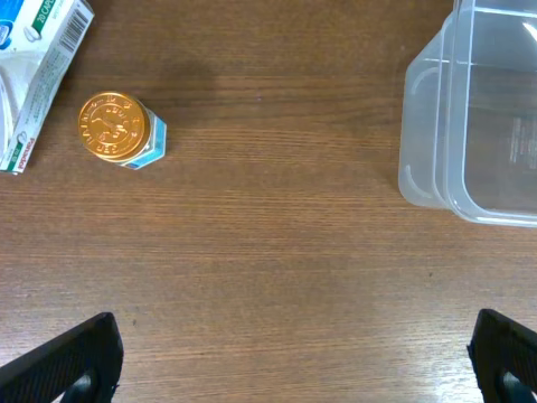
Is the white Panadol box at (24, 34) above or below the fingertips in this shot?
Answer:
above
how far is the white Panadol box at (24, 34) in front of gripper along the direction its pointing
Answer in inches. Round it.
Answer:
7 in
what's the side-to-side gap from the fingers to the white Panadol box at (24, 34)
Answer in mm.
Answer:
left 170 mm
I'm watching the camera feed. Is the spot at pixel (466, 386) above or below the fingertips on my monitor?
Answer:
below
